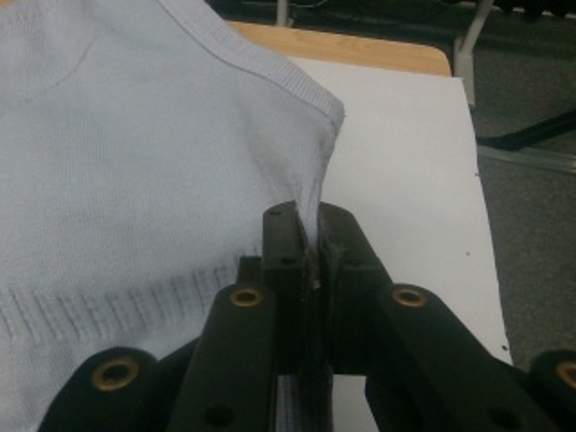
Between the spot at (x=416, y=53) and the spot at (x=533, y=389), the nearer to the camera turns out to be the spot at (x=533, y=389).
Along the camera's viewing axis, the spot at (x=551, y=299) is 940 mm out.
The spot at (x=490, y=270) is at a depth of 229 mm.
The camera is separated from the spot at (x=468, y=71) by 1475 mm.
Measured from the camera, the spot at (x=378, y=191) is 262 mm away.
